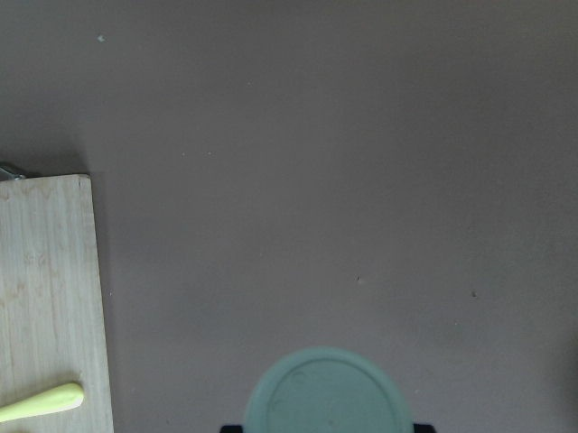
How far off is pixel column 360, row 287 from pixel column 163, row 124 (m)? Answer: 0.226 meters
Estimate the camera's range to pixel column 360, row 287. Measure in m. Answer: 0.358 meters
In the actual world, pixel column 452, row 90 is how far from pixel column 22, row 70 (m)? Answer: 0.388 meters
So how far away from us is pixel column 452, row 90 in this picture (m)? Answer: 0.341 meters
